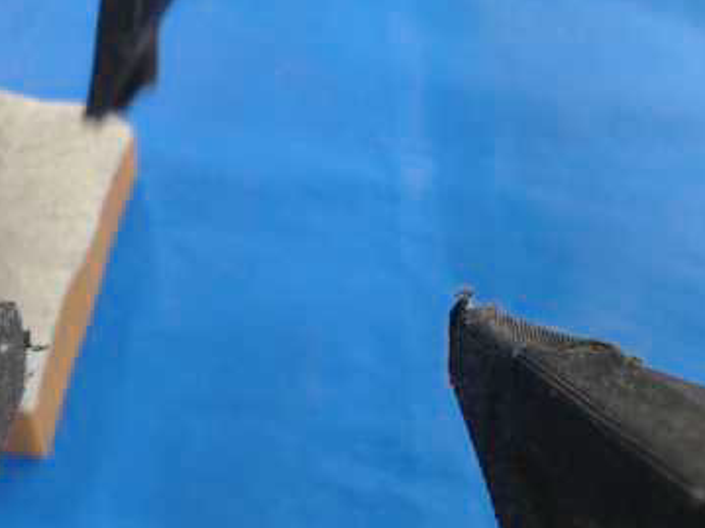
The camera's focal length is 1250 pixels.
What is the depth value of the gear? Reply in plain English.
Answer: I don't see any gear in this image.
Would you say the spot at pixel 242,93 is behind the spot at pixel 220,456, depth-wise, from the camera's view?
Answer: Yes
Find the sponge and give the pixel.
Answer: 8,236
